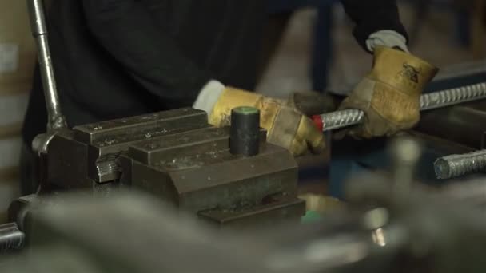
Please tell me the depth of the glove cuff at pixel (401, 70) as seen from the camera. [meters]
The range from the camera to the glove cuff at pixel (401, 70) is 2.58 meters.
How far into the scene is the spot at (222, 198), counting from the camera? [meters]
By my estimate, the spot at (222, 198) is 2.01 meters from the camera.
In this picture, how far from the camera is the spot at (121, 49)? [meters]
The camera is separated from the spot at (121, 49) by 2.59 meters.
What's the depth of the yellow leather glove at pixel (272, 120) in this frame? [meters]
Along the camera's viewing axis, the yellow leather glove at pixel (272, 120) is 2.36 meters out.
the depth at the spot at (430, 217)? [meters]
From the viewpoint of this photo, the spot at (430, 217) is 1.48 meters away.
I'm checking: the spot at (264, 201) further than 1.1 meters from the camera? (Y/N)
Y
